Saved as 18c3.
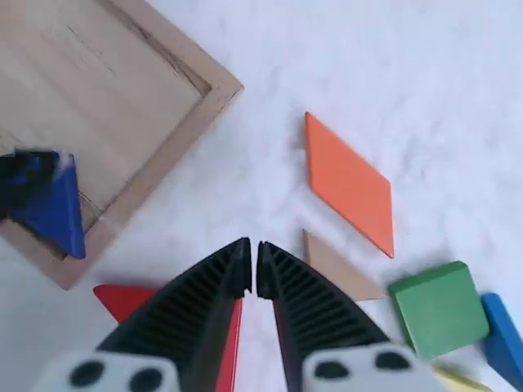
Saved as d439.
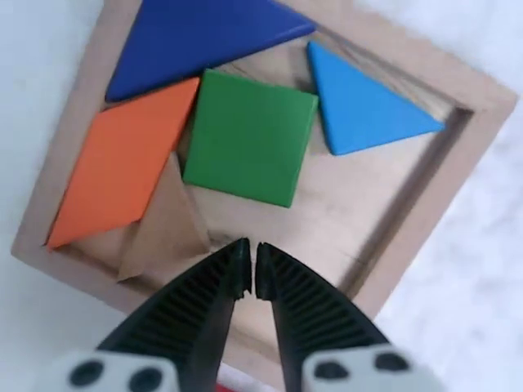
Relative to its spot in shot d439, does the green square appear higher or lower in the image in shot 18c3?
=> Lower
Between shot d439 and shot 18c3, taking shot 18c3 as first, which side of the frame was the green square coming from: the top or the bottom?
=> The bottom
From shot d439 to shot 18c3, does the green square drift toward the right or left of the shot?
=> Right
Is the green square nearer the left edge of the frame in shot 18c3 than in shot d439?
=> No
